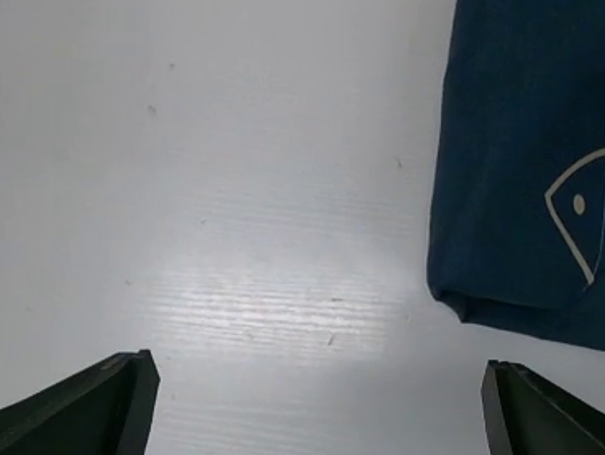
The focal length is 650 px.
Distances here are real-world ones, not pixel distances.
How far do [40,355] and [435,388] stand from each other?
26.3cm

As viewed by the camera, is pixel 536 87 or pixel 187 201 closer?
pixel 536 87

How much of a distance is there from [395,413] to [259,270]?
12.6cm

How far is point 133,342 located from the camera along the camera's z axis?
1.398ft

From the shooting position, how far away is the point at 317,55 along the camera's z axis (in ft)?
1.436

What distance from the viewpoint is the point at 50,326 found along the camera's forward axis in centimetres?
43.7

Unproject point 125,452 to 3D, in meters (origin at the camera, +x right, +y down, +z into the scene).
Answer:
(-0.038, 0.049, 0.137)

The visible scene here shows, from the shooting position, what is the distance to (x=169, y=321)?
425mm

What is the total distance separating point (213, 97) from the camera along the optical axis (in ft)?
1.457

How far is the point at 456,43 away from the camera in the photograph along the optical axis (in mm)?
373

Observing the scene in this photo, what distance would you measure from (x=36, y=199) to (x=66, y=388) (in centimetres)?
36.1

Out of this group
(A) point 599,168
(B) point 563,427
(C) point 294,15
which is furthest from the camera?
(C) point 294,15

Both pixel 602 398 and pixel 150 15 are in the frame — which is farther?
pixel 150 15

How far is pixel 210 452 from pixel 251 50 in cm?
26.5

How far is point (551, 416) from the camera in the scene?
105mm

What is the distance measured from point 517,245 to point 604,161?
3.46 inches

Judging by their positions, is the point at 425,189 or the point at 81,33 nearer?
the point at 425,189

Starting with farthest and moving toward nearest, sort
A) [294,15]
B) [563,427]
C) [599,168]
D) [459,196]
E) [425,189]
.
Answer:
[294,15]
[425,189]
[599,168]
[459,196]
[563,427]

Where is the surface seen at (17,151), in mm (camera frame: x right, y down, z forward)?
(-195, -51, 460)

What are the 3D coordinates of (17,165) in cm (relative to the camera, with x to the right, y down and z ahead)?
(-19.5, -4.2, 45.8)

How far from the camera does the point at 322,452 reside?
39.6 centimetres

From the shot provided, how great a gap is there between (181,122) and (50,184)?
0.100 metres

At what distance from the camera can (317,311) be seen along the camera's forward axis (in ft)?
1.346
